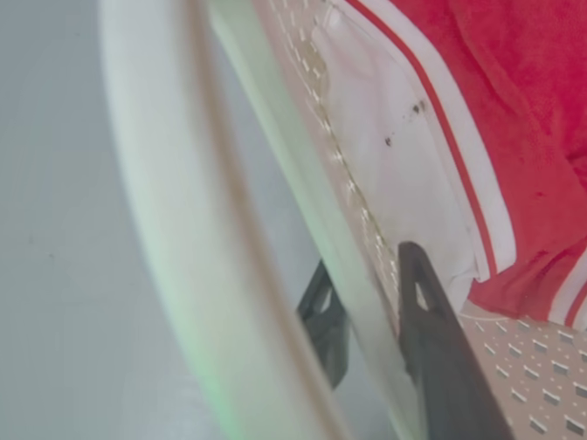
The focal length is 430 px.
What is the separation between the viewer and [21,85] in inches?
12.27

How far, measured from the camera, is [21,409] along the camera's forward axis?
356 millimetres

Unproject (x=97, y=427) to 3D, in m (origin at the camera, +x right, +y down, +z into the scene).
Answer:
(-0.147, 0.158, 0.354)

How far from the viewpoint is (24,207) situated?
1.070 feet

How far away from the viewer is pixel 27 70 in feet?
1.015

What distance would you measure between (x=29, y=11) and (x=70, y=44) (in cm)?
3.1

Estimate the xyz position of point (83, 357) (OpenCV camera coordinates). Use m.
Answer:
(-0.150, 0.101, 0.344)

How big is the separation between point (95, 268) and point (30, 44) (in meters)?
0.150

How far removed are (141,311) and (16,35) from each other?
0.196 metres

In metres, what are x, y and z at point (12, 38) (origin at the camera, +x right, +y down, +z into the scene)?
(-0.175, -0.114, 0.306)

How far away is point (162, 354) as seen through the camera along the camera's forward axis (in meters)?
0.337

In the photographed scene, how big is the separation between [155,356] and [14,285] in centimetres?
10.7

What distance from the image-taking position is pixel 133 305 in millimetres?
332

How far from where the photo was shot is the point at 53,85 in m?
0.310

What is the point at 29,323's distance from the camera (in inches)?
13.44

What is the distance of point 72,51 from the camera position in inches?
11.99

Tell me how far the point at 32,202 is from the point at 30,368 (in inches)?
4.90

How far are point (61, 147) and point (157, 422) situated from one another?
21.1 cm
